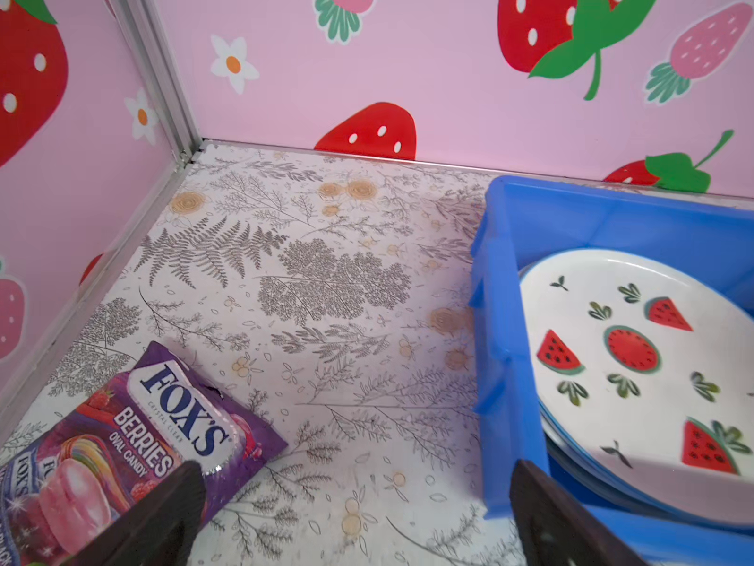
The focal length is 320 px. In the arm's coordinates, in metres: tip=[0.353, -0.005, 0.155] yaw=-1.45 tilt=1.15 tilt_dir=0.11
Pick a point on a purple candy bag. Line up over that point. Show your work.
Purple candy bag: pixel (157, 419)
Where the gripper would land: (354, 531)
Error right in the picture ≈ -0.136 m
Error up in the picture ≈ 0.059 m
Picture right, in the arm's axes = (cos(yaw), sin(yaw)) = (cos(-1.45), sin(-1.45)) = (0.121, -0.993)
Picture up, in the arm's axes = (-sin(yaw), cos(yaw)) = (0.993, 0.121)
Move = error right × picture right + error up × picture up = -0.136 × (0.121, -0.993) + 0.059 × (0.993, 0.121) = (0.042, 0.142) m
New position = tip + move = (0.353, -0.005) + (0.042, 0.142) = (0.395, 0.137) m
Length of the move = √(0.042² + 0.142²) = 0.148 m
Lined up before the move (within 0.02 m)? 0.148 ≥ 0.02, so no
